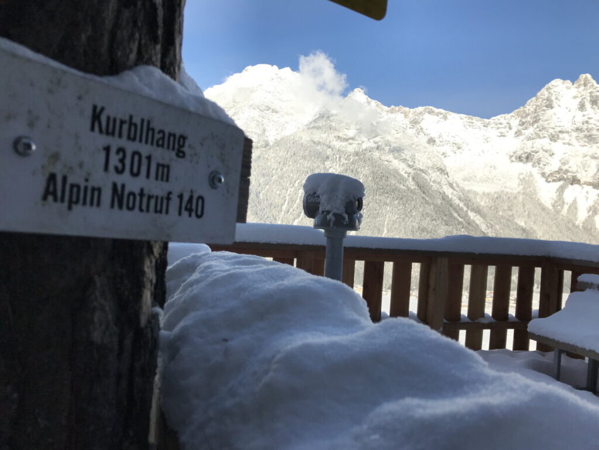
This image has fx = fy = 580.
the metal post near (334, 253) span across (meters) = 0.11
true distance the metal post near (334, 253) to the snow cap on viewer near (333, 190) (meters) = 0.42
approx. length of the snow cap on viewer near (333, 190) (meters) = 0.37
